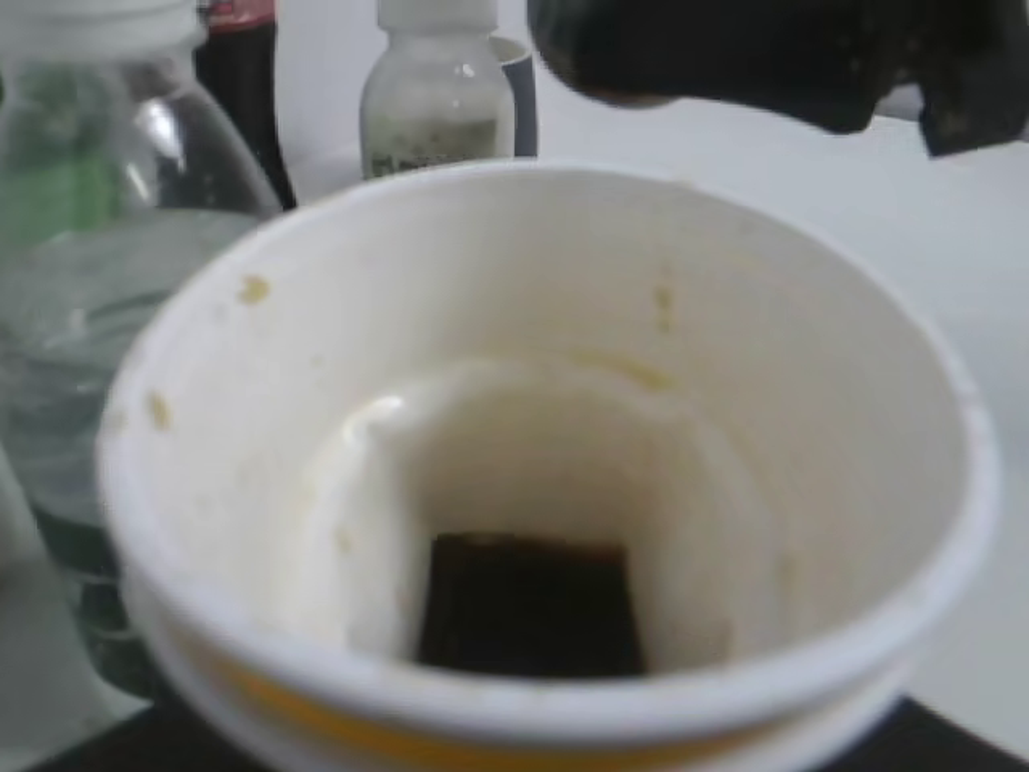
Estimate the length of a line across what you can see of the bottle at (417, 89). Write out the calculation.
Actual size ≈ 4.9 cm
Edges: (365, 89), (510, 89)
Size in pixels = 510 - 365 = 145 px
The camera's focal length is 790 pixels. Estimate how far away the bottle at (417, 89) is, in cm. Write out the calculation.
Distance = focal length · actual size / size in pixels = 790 · 4.9 / 145 = 26.7 cm
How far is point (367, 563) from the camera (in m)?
0.094
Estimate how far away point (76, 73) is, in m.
0.119
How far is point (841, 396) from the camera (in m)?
0.079
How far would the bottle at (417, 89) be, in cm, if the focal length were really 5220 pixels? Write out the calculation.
Distance = focal length · actual size / size in pixels = 5220 · 4.9 / 145 = 176.4 cm
